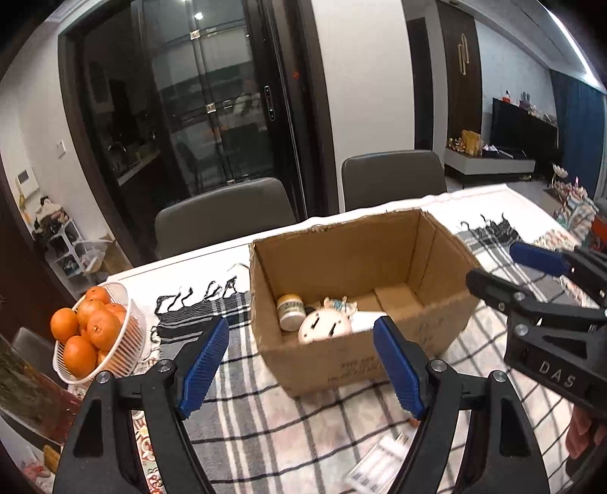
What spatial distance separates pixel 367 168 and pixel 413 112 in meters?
1.053

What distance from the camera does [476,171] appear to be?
1.945 meters

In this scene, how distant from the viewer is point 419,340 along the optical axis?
8.24 inches

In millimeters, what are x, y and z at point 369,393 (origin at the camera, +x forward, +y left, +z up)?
(255, -89, -174)

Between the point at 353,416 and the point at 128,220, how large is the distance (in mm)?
1806

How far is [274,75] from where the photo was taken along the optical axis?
1.022m

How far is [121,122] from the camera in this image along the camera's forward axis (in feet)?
3.953

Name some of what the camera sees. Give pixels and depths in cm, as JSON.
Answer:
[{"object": "small figurine", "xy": [339, 305], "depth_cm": 33.8}, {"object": "open cardboard box", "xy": [428, 334], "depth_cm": 20.6}, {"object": "small cream jar", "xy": [290, 312], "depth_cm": 31.8}]

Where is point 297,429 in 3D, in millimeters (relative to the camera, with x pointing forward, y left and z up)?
(233, 4, -211)

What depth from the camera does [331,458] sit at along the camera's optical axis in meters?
0.197

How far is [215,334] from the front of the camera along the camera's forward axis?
3.90 inches

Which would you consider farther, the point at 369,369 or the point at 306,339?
the point at 306,339

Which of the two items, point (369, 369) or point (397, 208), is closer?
point (369, 369)

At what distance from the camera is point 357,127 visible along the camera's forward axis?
120.6 cm

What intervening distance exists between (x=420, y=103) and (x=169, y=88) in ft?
9.429

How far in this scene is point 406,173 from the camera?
627 millimetres

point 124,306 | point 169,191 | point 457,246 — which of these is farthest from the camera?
point 169,191

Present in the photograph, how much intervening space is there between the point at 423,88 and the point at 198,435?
135.83 inches
